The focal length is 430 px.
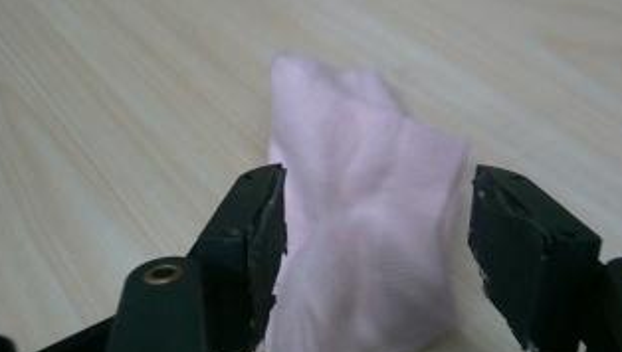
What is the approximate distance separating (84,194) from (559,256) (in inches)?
7.04

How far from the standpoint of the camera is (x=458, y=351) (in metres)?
0.128

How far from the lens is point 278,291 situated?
5.72 inches

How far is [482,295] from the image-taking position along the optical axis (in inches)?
5.22

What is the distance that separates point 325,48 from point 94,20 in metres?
0.131

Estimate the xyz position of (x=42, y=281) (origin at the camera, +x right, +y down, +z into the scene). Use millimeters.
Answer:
(-102, 40, 172)

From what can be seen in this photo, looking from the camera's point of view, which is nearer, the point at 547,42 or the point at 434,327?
the point at 434,327

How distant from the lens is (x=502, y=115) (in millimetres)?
157

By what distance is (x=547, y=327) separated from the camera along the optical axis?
0.068 metres

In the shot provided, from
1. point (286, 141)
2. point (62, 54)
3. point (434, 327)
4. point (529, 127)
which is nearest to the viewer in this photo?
point (434, 327)

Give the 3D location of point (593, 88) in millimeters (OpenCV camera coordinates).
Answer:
(106, -33, 153)

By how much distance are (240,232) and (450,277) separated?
0.299ft

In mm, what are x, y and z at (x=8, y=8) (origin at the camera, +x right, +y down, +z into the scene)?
(-170, -95, 253)

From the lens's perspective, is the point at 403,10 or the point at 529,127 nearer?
the point at 529,127

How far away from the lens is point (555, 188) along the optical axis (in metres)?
0.141

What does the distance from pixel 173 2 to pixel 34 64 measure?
0.252 ft

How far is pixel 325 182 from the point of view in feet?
0.530

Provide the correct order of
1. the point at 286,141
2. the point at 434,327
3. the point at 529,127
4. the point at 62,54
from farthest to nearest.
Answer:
the point at 62,54, the point at 286,141, the point at 529,127, the point at 434,327

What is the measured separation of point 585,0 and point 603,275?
15.5 cm

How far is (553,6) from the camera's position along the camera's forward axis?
0.172 metres

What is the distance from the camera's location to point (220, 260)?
7.0cm

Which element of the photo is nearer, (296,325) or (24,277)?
(296,325)

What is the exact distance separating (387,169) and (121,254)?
105 millimetres
